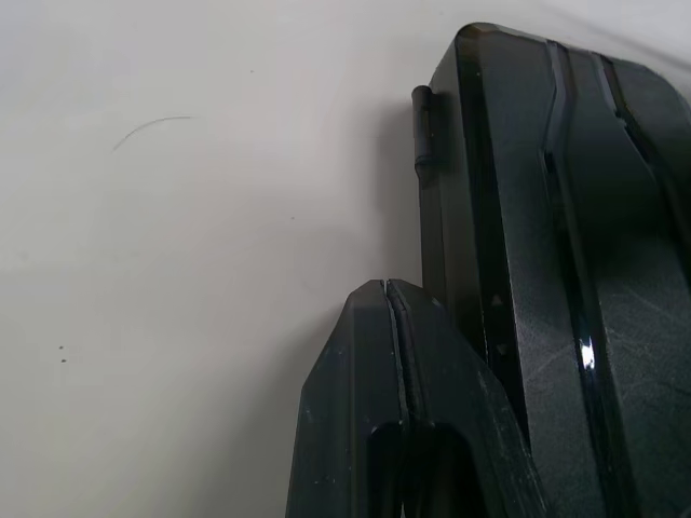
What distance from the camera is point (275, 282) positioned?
0.102m

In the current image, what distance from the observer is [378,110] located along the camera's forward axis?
0.132 meters

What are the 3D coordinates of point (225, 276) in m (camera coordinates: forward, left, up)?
(0.100, 0.028, -0.004)

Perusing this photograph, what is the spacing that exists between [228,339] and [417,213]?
0.062 meters

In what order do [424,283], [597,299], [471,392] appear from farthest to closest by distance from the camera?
1. [424,283]
2. [597,299]
3. [471,392]

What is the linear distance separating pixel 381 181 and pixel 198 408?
75 millimetres

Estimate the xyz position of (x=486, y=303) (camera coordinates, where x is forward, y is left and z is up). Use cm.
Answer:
(8.1, -2.7, -0.8)

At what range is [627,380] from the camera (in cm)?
7.7

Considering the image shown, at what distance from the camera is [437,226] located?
10.6cm

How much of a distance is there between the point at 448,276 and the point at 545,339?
0.025m

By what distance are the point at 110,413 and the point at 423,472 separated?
0.062 m

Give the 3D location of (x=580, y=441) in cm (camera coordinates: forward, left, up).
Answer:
(7.0, -3.9, -3.0)

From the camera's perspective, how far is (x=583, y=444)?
0.070 metres

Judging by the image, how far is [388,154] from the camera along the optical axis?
12.6 cm

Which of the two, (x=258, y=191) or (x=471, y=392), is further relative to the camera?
(x=258, y=191)

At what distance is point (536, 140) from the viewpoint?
0.341ft

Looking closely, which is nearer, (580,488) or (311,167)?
(580,488)

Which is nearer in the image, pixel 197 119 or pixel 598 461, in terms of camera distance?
pixel 598 461

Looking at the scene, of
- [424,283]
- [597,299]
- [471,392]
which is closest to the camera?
[471,392]

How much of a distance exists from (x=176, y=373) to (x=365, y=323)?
44 millimetres

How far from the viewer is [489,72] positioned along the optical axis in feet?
0.365

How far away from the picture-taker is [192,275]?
0.098 meters

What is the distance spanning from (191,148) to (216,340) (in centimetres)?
5.3
